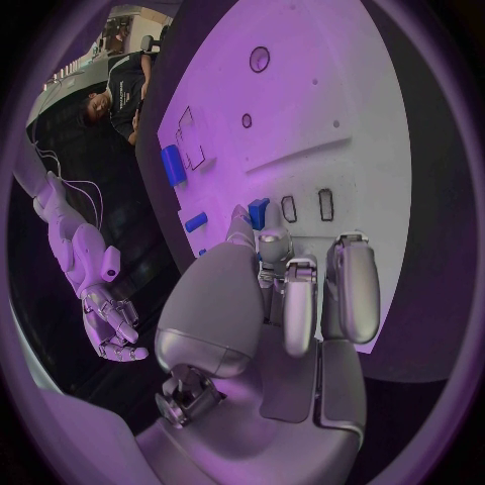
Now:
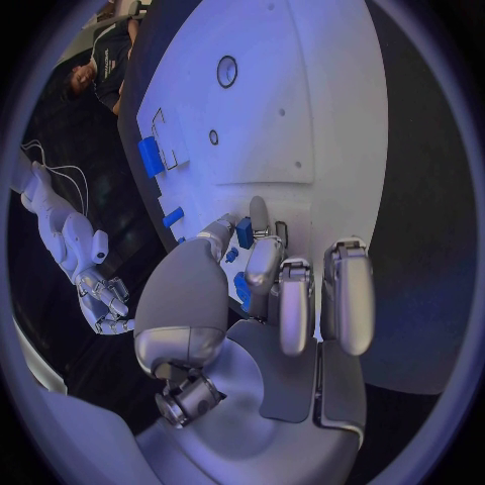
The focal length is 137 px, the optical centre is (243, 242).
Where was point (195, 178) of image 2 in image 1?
[222, 173]
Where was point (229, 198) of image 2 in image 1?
[264, 181]
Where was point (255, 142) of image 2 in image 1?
[290, 115]
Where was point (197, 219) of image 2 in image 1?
[222, 223]
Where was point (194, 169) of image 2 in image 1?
[222, 163]
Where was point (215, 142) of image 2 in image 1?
[248, 125]
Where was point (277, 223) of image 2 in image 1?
[320, 192]
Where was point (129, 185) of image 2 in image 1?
[145, 214]
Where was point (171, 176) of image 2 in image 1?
[193, 182]
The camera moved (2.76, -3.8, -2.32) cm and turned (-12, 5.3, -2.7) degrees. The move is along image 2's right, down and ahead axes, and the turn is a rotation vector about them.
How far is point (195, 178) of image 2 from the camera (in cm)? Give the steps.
In image 1: (222, 173)
Lens distortion: too large to triangulate
Depth by eye ≈ 17.2 cm
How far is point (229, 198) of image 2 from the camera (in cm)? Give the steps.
In image 1: (264, 181)
Lens distortion: too large to triangulate
Depth by eye ≈ 14.6 cm
